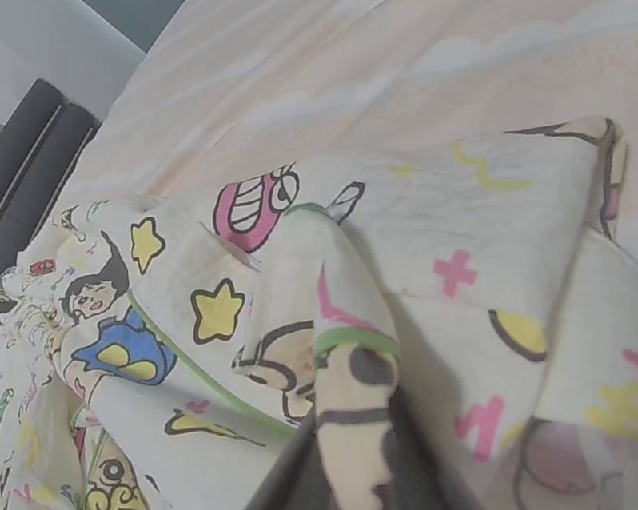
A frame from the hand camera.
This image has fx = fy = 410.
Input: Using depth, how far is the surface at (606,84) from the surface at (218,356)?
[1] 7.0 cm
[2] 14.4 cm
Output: [2] 14.4 cm
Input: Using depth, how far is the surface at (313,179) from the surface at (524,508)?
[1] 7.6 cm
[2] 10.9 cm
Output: [2] 10.9 cm
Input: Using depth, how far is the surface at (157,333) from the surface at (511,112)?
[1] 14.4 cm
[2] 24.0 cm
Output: [1] 14.4 cm
